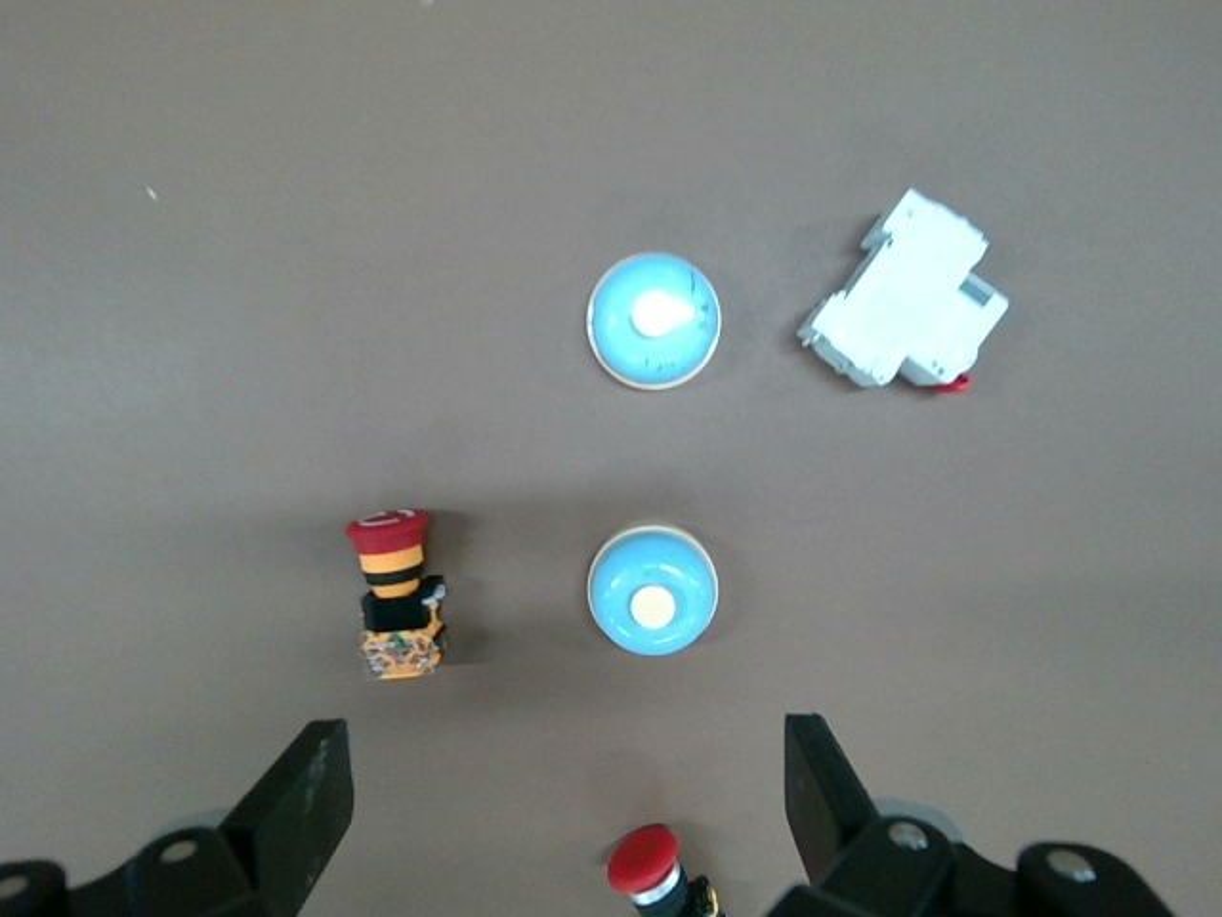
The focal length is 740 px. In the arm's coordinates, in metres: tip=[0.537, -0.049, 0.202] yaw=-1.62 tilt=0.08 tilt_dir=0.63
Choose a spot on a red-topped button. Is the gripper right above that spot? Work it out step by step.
Red-topped button: pixel (642, 860)
Spot straight below the gripper: (609, 569)
Offset right in the image ≈ 0.015 m
Offset up in the image ≈ -0.144 m
Image right, in the arm's axes = (cos(yaw), sin(yaw)) = (cos(-1.62), sin(-1.62)) = (-0.049, -0.999)
Image up, in the arm's axes = (-sin(yaw), cos(yaw)) = (0.999, -0.049)
Move = offset right · image right + offset up · image up = 0.015 · (-0.049, -0.999) + (-0.144) · (0.999, -0.049) = (-0.145, -0.008) m
Target = tip + move = (0.537, -0.049) + (-0.145, -0.008) = (0.392, -0.057) m
Length of the move = √((-0.145)² + (-0.008)²) = 0.145 m
Lined up (within 0.02 m)? 0.145 ≥ 0.02, so no
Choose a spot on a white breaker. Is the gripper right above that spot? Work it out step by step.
White breaker: pixel (913, 316)
Spot straight below the gripper: (609, 569)
Offset right in the image ≈ 0.136 m
Offset up in the image ≈ 0.114 m
Image right, in the arm's axes = (cos(yaw), sin(yaw)) = (cos(-1.62), sin(-1.62)) = (-0.049, -0.999)
Image up, in the arm's axes = (-sin(yaw), cos(yaw)) = (0.999, -0.049)
Move = offset right · image right + offset up · image up = 0.136 · (-0.049, -0.999) + 0.114 · (0.999, -0.049) = (0.107, -0.141) m
Target = tip + move = (0.537, -0.049) + (0.107, -0.141) = (0.644, -0.190) m
Length of the move = √(0.107² + (-0.141)²) = 0.177 m
Lined up (within 0.02 m)? 0.177 ≥ 0.02, so no
